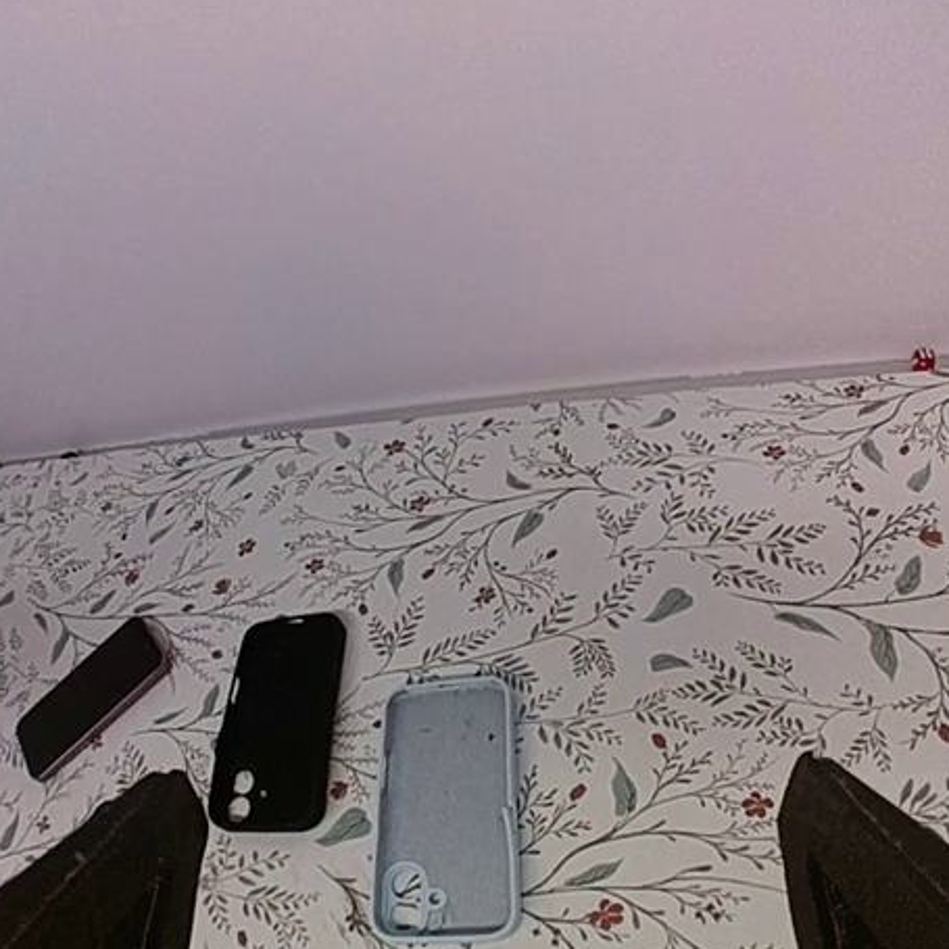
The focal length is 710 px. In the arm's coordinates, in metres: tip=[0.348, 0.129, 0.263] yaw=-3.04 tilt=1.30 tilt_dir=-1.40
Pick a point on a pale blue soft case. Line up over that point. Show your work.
Pale blue soft case: at (445, 858)
Where the gripper would land: below the picture
Offset right in the picture ≈ -0.092 m
Offset up in the picture ≈ 0.072 m
Picture right, in the arm's axes = (cos(yaw), sin(yaw)) = (cos(-3.04), sin(-3.04)) = (-0.995, -0.101)
Picture up, in the arm's axes = (-sin(yaw), cos(yaw)) = (0.101, -0.995)
Move = offset right × picture right + offset up × picture up = -0.092 × (-0.995, -0.101) + 0.072 × (0.101, -0.995) = (0.099, -0.062) m
Goal = tip + move = (0.348, 0.129) + (0.099, -0.062) = (0.447, 0.067) m
Length of the move = √(0.099² + (-0.062)²) = 0.117 m
Already lined up (within 0.02 m)? 0.117 ≥ 0.02, so no
